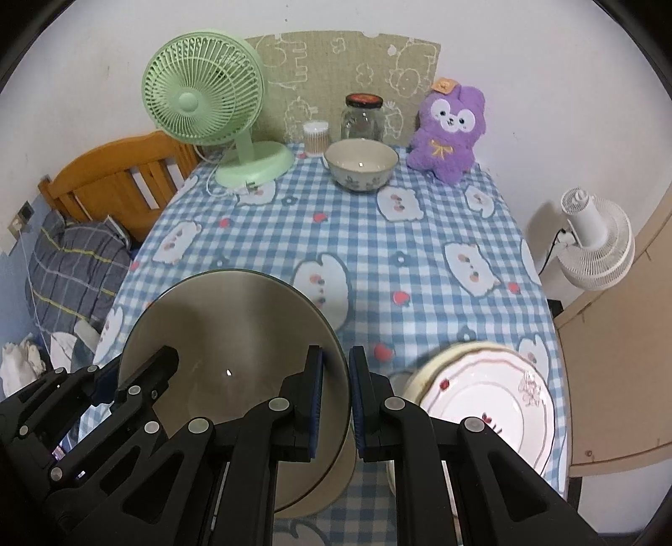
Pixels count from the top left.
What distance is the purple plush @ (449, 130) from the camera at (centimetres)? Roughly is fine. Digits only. 39
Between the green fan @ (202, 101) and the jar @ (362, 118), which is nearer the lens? green fan
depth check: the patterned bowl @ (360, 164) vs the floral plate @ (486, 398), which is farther patterned bowl
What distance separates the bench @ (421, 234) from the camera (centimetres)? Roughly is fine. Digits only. 38
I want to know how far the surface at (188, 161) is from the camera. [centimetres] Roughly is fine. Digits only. 54
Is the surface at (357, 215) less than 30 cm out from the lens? No
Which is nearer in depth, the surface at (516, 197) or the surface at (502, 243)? surface at (502, 243)
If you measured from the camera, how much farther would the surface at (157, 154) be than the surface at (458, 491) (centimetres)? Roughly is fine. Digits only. 46
